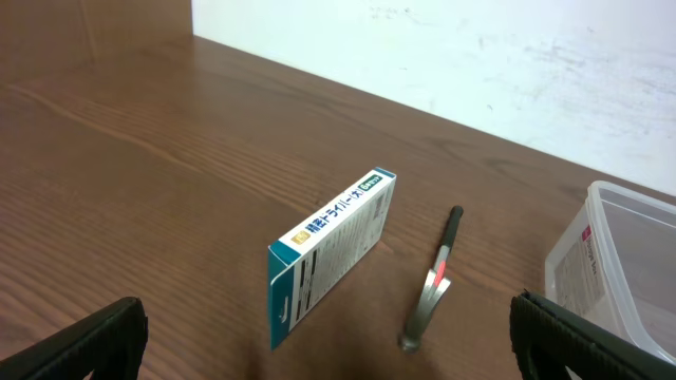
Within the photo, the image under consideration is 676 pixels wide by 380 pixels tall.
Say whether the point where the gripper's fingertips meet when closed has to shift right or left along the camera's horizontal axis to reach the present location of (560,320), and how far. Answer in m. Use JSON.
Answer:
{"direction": "right", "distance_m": 0.050}

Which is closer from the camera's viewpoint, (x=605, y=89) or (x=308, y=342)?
(x=308, y=342)

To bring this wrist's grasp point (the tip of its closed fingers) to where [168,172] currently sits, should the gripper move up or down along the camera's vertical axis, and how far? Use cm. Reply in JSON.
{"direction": "up", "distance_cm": 5.3}

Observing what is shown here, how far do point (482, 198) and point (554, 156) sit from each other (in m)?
0.231

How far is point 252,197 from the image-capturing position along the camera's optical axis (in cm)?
35.4

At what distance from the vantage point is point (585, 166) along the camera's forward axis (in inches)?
21.89

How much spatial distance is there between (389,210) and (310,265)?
0.569 feet

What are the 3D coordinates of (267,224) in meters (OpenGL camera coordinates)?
(-0.069, -0.032, -0.329)

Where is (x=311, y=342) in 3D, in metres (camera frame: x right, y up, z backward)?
(-0.021, -0.110, -0.248)

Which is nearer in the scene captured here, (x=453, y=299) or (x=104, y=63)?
(x=453, y=299)

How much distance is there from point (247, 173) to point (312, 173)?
0.074m

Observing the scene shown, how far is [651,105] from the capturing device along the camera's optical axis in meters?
0.478

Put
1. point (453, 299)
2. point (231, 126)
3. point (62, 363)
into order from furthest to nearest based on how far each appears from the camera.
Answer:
point (231, 126) > point (453, 299) > point (62, 363)

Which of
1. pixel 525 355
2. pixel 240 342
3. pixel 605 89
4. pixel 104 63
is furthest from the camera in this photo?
pixel 104 63

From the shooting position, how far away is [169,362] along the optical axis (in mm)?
220

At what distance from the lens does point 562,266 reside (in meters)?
0.306

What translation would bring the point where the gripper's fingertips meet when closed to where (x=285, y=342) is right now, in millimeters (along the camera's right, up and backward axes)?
(-38, -75, -149)

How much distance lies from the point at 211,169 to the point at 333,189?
0.445 feet

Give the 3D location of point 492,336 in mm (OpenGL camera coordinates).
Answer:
(125, -119, -278)

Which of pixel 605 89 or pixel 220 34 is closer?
pixel 605 89

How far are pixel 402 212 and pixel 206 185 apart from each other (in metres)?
0.212

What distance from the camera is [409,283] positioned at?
0.306 m

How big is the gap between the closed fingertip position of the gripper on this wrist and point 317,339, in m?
0.173

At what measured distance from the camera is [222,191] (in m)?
0.353

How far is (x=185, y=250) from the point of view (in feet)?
0.946

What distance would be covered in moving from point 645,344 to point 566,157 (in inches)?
18.16

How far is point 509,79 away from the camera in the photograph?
1.731 ft
